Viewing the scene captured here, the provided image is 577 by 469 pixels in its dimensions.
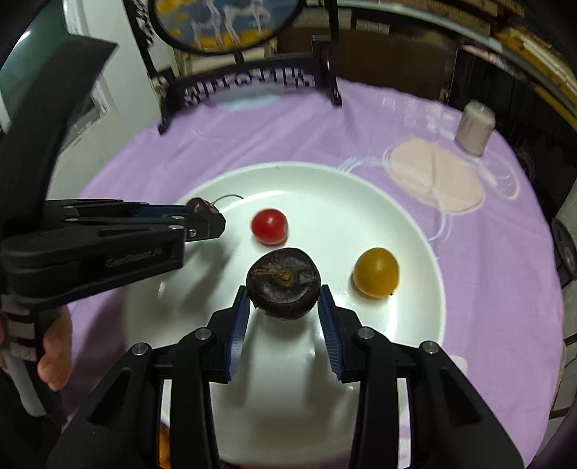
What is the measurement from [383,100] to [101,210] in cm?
51.6

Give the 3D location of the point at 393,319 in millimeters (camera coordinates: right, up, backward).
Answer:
(84, -65, -150)

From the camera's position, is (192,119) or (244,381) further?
(192,119)

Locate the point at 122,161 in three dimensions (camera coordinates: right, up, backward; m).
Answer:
(-0.340, 0.153, -0.350)

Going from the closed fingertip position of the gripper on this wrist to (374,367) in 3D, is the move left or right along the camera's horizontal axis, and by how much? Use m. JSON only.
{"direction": "right", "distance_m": 0.026}

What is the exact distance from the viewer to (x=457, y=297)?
155 millimetres

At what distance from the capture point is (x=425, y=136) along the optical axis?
0.300 metres

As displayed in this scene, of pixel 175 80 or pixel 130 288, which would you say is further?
pixel 175 80

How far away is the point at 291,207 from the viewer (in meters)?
0.218

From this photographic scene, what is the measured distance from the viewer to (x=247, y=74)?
0.372 meters

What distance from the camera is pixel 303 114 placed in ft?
1.173

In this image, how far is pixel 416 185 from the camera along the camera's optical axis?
23.6 centimetres

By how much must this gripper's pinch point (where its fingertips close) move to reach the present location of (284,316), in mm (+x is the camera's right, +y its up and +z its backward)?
(-2, -4, 23)

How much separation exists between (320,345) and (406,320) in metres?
0.068

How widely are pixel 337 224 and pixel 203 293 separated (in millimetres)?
136

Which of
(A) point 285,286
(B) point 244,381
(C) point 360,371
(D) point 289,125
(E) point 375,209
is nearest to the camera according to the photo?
(C) point 360,371

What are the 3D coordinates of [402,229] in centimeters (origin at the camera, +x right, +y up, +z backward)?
(10.0, 0.5, -17.2)

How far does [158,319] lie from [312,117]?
0.372m

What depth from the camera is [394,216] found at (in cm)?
17.9

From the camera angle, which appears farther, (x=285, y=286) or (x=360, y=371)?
(x=285, y=286)

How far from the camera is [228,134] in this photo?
1.114 ft

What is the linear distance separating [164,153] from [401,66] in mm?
1021

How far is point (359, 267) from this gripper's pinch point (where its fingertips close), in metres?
0.061

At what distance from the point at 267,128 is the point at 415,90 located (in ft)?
2.947

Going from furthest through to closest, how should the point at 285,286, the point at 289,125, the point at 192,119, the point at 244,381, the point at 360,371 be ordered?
the point at 192,119
the point at 289,125
the point at 244,381
the point at 285,286
the point at 360,371

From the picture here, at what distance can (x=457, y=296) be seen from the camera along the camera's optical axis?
6.12 inches

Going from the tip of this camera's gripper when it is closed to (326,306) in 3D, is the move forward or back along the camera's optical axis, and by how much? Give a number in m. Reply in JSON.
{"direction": "back", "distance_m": 0.032}
